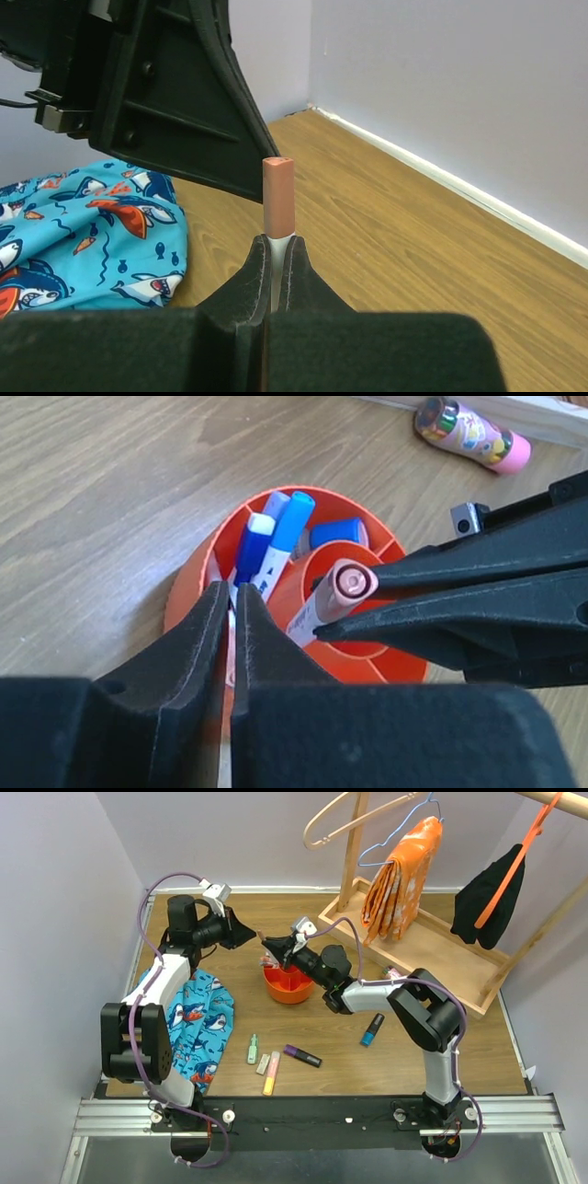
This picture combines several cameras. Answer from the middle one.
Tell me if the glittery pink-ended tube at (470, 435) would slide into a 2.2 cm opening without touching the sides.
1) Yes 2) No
2
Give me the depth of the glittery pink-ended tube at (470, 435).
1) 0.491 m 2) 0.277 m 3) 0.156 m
1
